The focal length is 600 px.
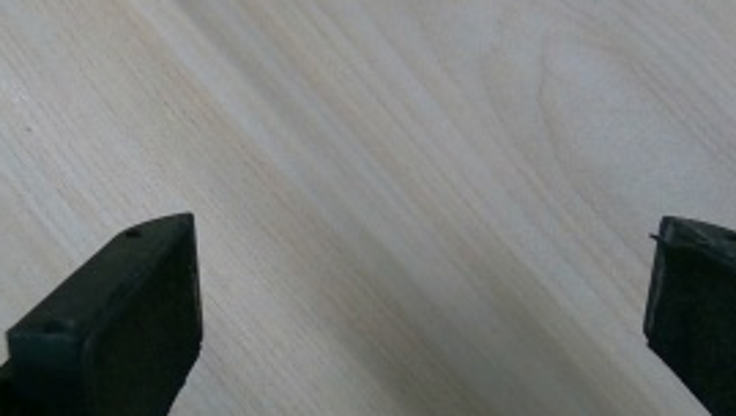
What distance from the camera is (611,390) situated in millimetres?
133

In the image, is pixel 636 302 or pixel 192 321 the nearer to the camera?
pixel 192 321

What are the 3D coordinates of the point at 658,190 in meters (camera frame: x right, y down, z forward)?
(0.067, -0.004, 0.137)

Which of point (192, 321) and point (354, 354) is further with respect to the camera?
point (354, 354)

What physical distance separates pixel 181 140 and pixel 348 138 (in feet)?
0.136

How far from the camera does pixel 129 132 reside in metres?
0.148

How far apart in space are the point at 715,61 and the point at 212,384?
141mm

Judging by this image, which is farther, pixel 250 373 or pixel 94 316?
pixel 250 373

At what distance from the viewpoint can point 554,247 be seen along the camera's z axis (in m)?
0.137

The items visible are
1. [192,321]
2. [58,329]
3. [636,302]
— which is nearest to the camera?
[58,329]

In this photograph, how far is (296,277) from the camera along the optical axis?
0.141m

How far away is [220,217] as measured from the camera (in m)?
0.144

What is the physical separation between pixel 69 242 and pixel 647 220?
13.9 cm

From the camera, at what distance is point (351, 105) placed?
5.68 inches

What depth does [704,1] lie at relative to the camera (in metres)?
0.140

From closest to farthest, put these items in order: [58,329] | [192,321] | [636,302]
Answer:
[58,329] < [192,321] < [636,302]

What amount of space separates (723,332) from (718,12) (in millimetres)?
93

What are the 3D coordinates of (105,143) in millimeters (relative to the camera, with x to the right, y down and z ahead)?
(-66, -16, 148)

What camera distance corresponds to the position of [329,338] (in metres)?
0.139

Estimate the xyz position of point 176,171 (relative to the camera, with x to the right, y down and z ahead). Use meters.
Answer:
(-0.047, -0.009, 0.146)

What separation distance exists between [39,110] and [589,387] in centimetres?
15.0

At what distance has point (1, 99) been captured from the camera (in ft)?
0.497
